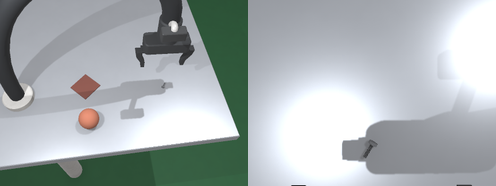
[INFO] sensor-to-bolt at column 370, row 148 distance: 10 inches.
[INFO] sensor-to-point column 462, row 161 distance: 10 inches.
[INFO] depth to point column 449, row 163: 10 inches.
